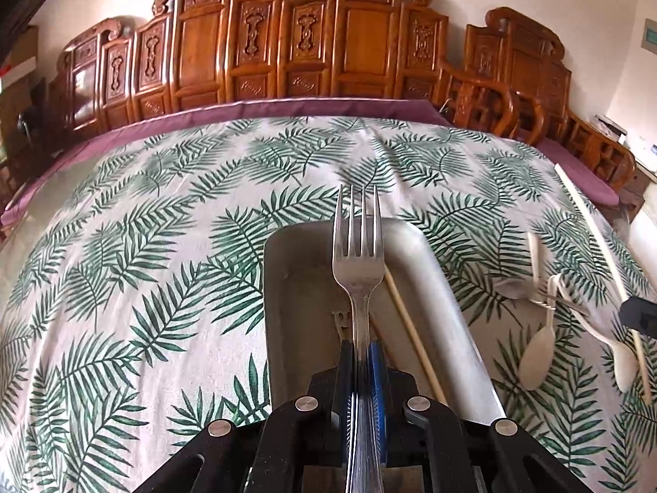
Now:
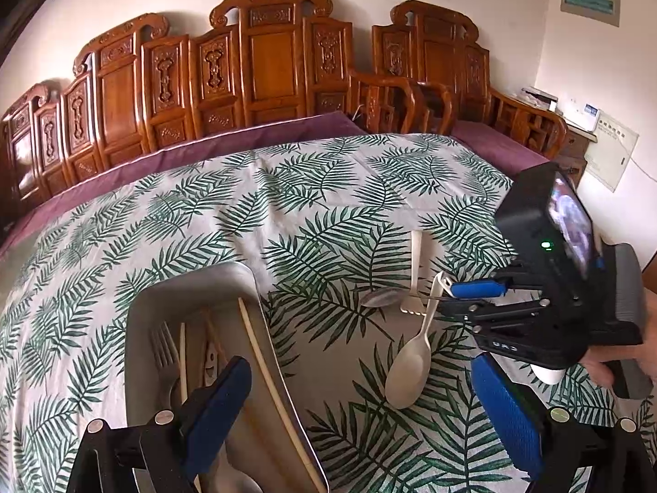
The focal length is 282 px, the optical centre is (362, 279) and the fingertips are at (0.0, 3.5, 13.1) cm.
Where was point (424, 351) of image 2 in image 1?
[551, 342]
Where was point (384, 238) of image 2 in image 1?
[506, 232]
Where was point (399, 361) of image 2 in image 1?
[533, 348]
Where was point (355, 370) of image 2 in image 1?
[495, 349]
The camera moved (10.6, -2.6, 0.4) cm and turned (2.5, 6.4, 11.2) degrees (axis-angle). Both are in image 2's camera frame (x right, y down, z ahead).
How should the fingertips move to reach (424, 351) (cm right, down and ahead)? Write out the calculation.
Match in image 1: (551, 342)
Lens distortion: too large to triangulate
Estimated depth: about 22.3 cm
Right of the camera: about 5.1 cm
Down from the camera: about 6.0 cm
Offset = (right, down, depth) - fingertips = (5.1, 6.0, 22.3) - (0.0, 3.5, 13.1) = (5.1, 2.5, 9.2) cm
Is that point where the fingertips would close? no
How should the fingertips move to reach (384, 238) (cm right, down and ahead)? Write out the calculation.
Match in image 1: (506, 232)
Lens distortion: too large to triangulate
Estimated depth: about 34.3 cm
Right of the camera = (x - centre x) * depth / focal length = (384 - 362) * 34.3 / 282 = 2.7 cm
Down from the camera = (y - centre y) * depth / focal length = (238 - 279) * 34.3 / 282 = -5.0 cm
Offset = (right, down, depth) - fingertips = (2.7, -5.0, 34.3) - (0.0, 3.5, 13.1) = (2.7, -8.5, 21.2) cm
Is that point where the fingertips would close? no
